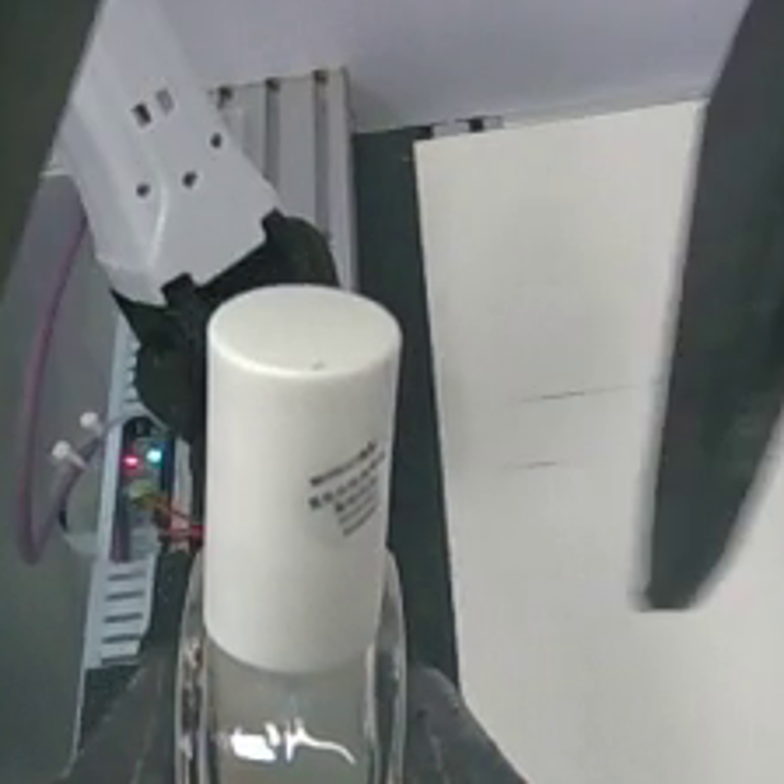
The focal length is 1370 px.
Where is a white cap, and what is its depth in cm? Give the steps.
Pixel: (299, 351)
Edges: (286, 671), (308, 290)
Apparent span = sqrt((308 - 286)**2 + (671 - 290)**2) = 382 px
Real span ~ 3.2 cm
Distance from the camera = focal length * real span / apparent span = 1370 * 3.2 / 382 = 11.5 cm
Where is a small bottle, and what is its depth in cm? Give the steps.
Pixel: (292, 638)
Edges: (183, 635), (400, 635)
Apparent span = 400 - 183 = 217 px
Real span ~ 2.0 cm
Distance from the camera = focal length * real span / apparent span = 1370 * 2.0 / 217 = 12.6 cm
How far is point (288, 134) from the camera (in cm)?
81.7
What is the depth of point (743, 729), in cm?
53.9
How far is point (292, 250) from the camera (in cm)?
53.1
